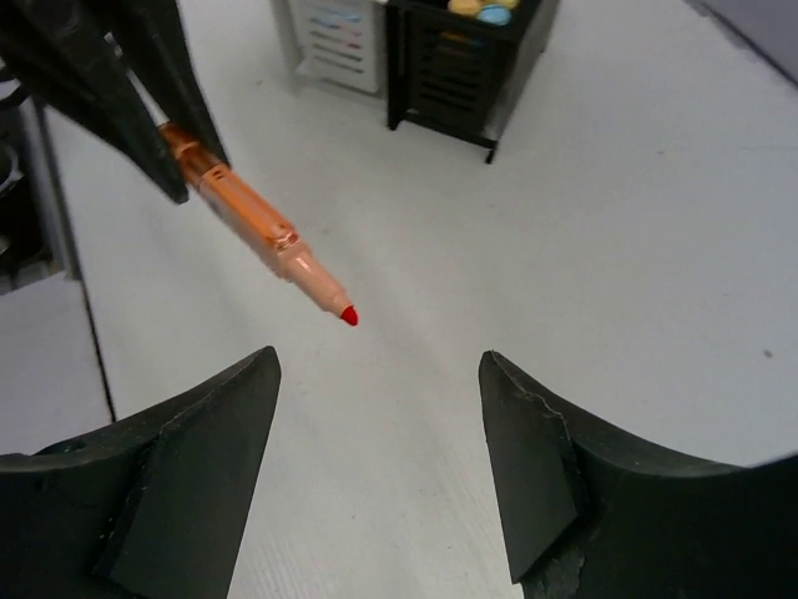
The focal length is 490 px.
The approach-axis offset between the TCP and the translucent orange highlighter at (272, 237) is 3.8 cm.
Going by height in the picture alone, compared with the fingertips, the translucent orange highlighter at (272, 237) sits higher.
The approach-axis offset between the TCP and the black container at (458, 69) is 31.9 cm.
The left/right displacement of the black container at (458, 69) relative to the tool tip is 5.2 cm right.
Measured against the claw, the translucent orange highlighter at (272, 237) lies left.
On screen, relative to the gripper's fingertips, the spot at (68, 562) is lower.
